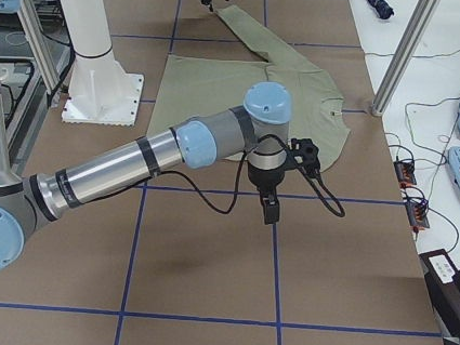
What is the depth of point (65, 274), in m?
1.09
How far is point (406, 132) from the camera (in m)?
1.54
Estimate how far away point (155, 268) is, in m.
1.09
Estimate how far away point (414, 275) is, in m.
1.09
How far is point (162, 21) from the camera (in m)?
1.79
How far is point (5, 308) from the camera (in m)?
1.03
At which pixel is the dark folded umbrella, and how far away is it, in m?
(384, 11), 1.960 m
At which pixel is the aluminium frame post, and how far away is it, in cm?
(423, 23), 113.4 cm
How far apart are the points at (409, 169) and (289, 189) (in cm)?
45.9
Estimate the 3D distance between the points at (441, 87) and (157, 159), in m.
1.51
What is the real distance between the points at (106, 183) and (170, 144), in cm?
14.0
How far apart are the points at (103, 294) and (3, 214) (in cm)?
53.1
